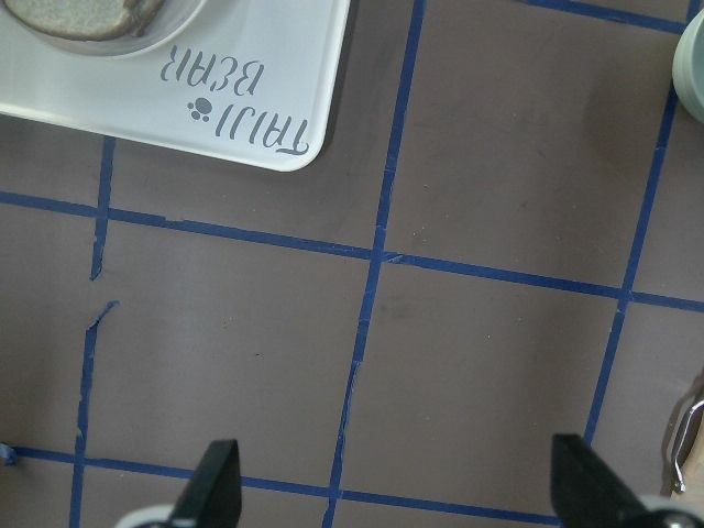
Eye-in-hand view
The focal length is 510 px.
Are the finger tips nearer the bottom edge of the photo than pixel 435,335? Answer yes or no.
yes
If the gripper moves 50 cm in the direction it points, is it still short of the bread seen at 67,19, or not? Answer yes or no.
no
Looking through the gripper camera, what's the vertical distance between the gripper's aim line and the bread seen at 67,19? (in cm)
up: 23.4 cm
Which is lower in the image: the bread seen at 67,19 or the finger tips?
the finger tips
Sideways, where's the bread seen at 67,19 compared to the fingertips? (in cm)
left: 24.8 cm
